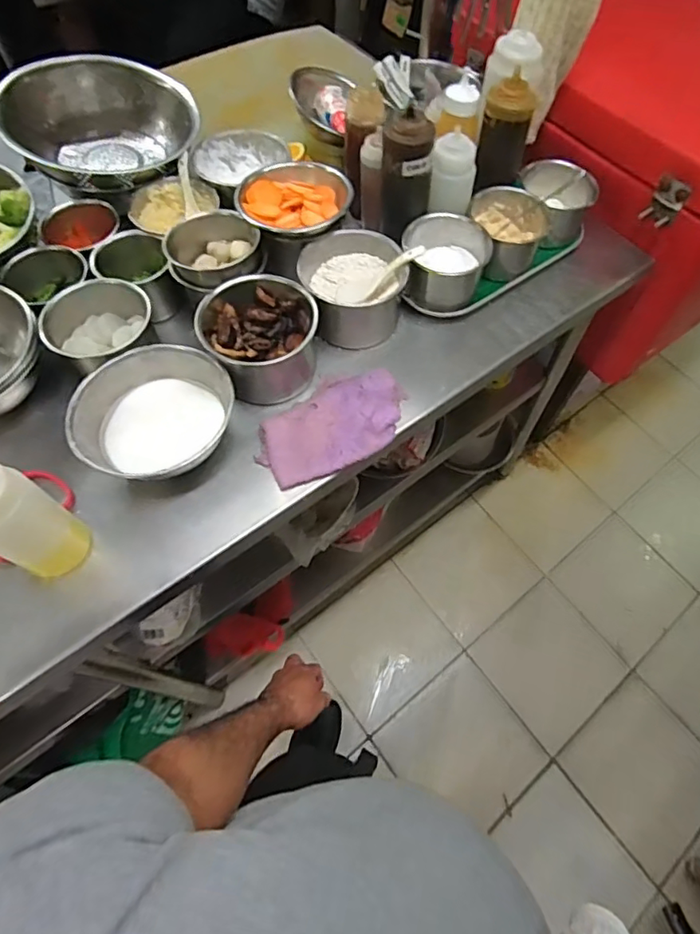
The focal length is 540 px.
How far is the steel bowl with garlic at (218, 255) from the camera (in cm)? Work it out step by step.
Endpoints: (168, 265), (260, 233)
Physical span: about 12.7 cm
Span in pixels = sqrt((260 - 168)^2 + (265 - 233)^2) = 97 px
Distance = focal length * physical span / span in pixels = 540 * 12.7 / 97 = 70.7 cm
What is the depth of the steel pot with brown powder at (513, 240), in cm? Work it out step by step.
Endpoints: (506, 187), (506, 282)
Physical span: about 14.4 cm
Span in pixels = 282 - 187 = 95 px
Distance = focal length * physical span / span in pixels = 540 * 14.4 / 95 = 81.9 cm
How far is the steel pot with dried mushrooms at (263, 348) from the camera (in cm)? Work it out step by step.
Endpoints: (257, 274), (257, 406)
Physical span: about 16.7 cm
Span in pixels = 406 - 274 = 132 px
Distance = focal length * physical span / span in pixels = 540 * 16.7 / 132 = 68.3 cm
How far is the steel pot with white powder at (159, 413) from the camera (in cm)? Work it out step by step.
Endpoints: (66, 412), (232, 412)
Physical span: about 19.4 cm
Span in pixels = 232 - 66 = 166 px
Distance = focal length * physical span / span in pixels = 540 * 19.4 / 166 = 63.1 cm
